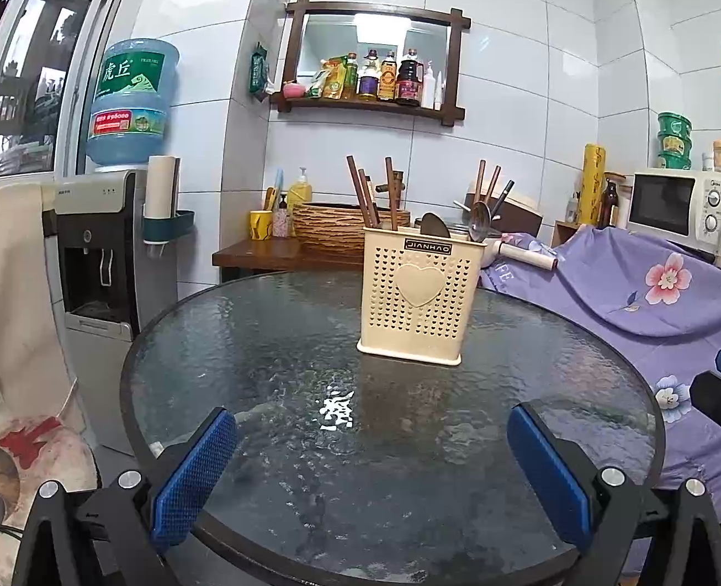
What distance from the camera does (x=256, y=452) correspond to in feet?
0.80

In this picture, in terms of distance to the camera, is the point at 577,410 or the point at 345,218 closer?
the point at 577,410

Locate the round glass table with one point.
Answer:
(263, 436)

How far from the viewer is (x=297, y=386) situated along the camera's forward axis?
344 millimetres

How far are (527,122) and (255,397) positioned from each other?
59.14 inches

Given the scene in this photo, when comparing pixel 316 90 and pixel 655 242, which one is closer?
pixel 655 242

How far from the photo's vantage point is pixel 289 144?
1.30 meters

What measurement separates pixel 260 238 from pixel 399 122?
2.371ft

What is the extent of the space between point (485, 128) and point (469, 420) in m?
1.32

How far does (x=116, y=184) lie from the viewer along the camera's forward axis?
66.8cm

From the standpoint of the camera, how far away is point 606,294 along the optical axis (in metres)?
0.81

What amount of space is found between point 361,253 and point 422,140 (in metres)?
0.63

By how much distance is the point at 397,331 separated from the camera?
0.41m

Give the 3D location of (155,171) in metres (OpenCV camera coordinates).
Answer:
(-0.534, -0.321, 0.726)

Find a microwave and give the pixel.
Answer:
(677, 201)

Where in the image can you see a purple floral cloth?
(677, 292)

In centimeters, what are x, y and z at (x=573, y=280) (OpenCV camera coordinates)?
(61.7, -4.3, 84.7)

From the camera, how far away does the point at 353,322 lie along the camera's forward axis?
1.738 ft

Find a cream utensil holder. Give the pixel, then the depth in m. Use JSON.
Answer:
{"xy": [418, 297], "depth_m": 0.395}

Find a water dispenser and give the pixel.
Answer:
(97,253)

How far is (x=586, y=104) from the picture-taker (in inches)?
45.81

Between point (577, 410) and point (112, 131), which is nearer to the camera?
point (577, 410)

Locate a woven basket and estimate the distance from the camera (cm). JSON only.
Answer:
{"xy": [329, 226], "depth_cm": 96.4}
